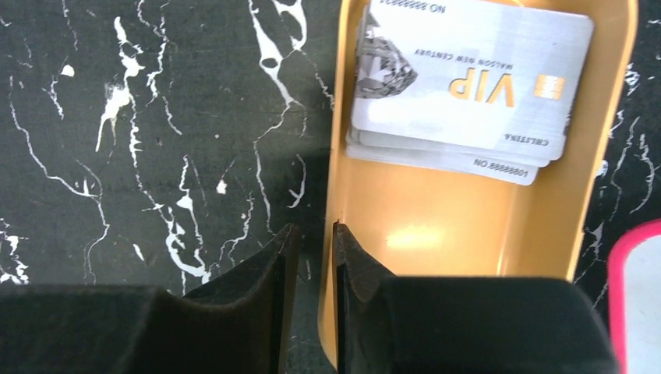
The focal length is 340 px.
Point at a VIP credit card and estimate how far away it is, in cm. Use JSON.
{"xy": [471, 62], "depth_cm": 13.0}
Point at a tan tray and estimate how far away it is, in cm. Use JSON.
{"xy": [441, 222], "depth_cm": 17.0}
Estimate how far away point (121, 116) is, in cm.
16.5
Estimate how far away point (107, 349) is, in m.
0.030
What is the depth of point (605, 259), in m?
0.179
